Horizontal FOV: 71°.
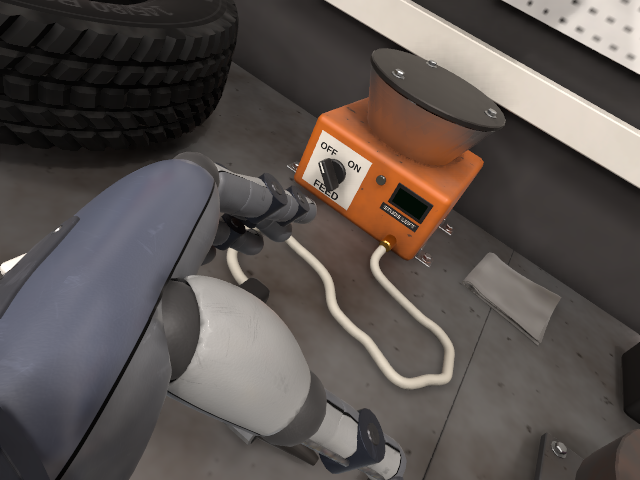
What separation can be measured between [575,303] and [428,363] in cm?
37.7

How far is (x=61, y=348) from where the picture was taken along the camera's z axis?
0.073 meters

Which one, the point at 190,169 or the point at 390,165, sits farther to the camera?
the point at 390,165

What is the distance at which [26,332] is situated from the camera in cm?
7.4

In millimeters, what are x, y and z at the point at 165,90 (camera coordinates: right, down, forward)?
(-176, -170, 507)

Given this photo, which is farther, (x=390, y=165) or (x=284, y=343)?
(x=390, y=165)

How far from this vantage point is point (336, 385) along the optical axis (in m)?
0.446

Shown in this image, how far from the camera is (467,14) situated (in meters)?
0.694

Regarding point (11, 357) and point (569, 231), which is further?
point (569, 231)

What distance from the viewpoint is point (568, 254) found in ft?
2.498

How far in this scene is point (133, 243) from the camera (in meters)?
0.095

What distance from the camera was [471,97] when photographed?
629mm

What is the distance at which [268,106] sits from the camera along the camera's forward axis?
84.6 centimetres

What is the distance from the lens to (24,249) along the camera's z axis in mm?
425

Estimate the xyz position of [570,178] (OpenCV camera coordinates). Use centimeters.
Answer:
(40.1, -9.8, 71.3)

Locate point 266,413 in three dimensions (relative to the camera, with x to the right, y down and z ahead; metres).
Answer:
(-0.013, 0.042, 0.109)

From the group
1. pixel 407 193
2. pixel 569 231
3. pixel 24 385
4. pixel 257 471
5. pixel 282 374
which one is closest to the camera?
pixel 24 385

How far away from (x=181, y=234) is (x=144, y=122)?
458 mm

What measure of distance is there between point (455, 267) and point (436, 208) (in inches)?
5.63

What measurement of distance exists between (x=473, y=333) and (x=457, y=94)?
0.324m

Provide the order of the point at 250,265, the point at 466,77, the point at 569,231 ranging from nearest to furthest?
1. the point at 250,265
2. the point at 466,77
3. the point at 569,231

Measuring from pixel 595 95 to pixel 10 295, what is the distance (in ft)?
2.517
